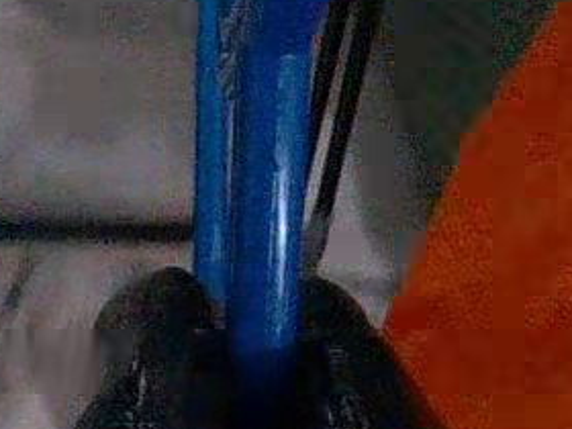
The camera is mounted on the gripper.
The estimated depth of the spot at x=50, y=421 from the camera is 72.3 centimeters.
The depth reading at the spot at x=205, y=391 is 6.8 centimeters.
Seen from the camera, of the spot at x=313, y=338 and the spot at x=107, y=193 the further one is the spot at x=107, y=193.
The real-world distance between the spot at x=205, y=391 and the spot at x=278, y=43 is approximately 2.9 centimeters.
